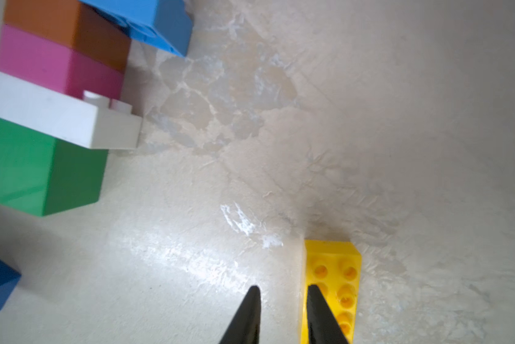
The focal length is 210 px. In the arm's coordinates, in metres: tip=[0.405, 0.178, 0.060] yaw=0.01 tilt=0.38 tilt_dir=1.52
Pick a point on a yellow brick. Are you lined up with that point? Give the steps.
Yellow brick: pixel (340, 264)
Where the gripper would land: (283, 258)
Offset right in the image: about 0.033 m
Offset up in the image: about 0.006 m (measured in the arm's xy plane; from this camera angle, the point appears below the landing spot)
Image right, in the arm's axes = (cos(yaw), sin(yaw)) = (cos(0.01), sin(0.01)) = (1.000, 0.010)
Image up, in the arm's axes = (-sin(yaw), cos(yaw)) = (-0.010, 1.000)
Move = offset right * image right + offset up * image up = 0.033 * (1.000, 0.010) + 0.006 * (-0.010, 1.000) = (0.033, 0.006) m
New position = tip + move = (0.405, 0.178) + (0.033, 0.006) = (0.438, 0.184) m
Length of the move = sqrt(0.033^2 + 0.006^2) = 0.034 m
Lined up (within 0.02 m)? 0.034 >= 0.02, so no
